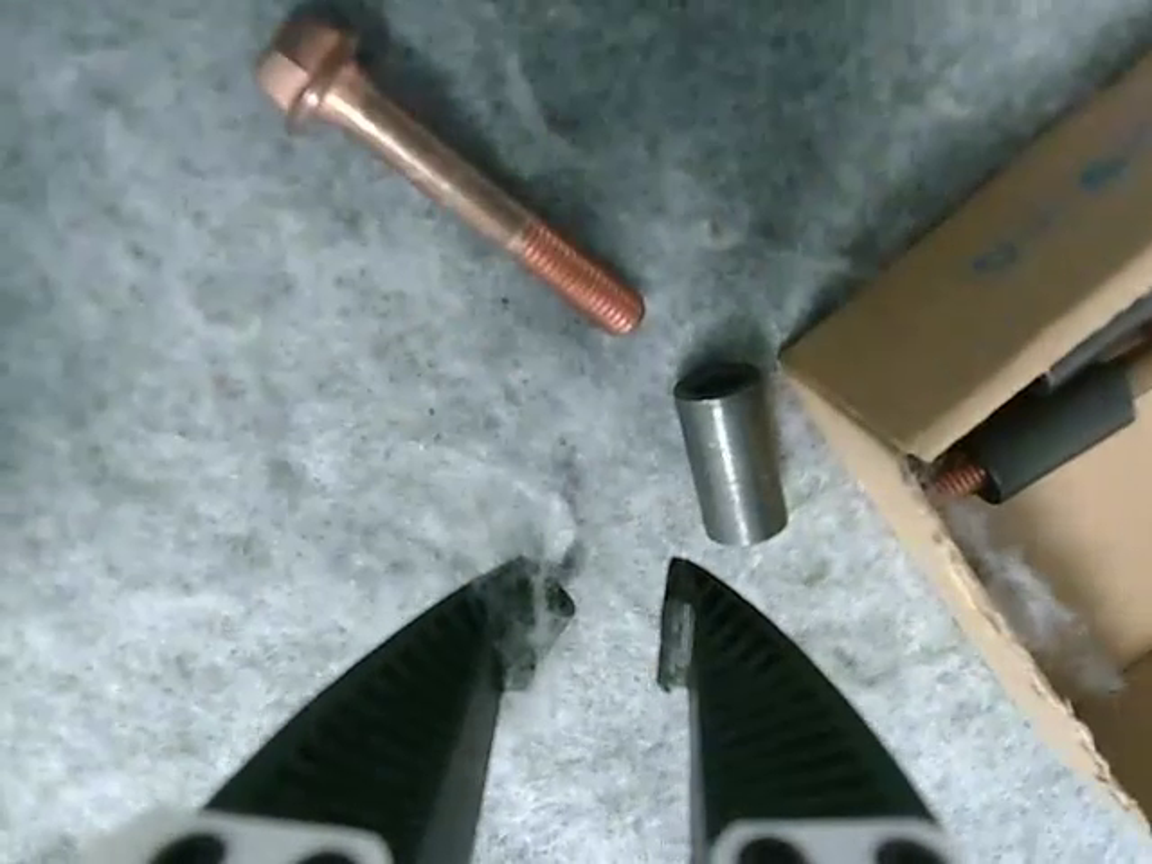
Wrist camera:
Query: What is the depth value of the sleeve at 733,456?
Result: Approx. 16.1 cm.
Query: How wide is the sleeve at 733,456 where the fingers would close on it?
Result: Approx. 1.8 cm.
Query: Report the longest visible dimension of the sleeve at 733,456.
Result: Approx. 3.9 cm.
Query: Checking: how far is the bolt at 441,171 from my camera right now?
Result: Approx. 13.3 cm.
